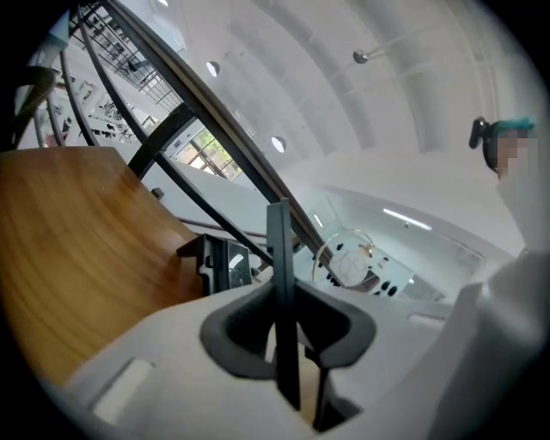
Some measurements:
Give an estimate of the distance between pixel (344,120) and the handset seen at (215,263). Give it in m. 3.96
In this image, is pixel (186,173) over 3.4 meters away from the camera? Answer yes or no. No.
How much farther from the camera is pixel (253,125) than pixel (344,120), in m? 2.81
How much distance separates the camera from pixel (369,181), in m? 2.14
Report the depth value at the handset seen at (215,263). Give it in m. 0.22
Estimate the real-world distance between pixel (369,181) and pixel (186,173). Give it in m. 2.99
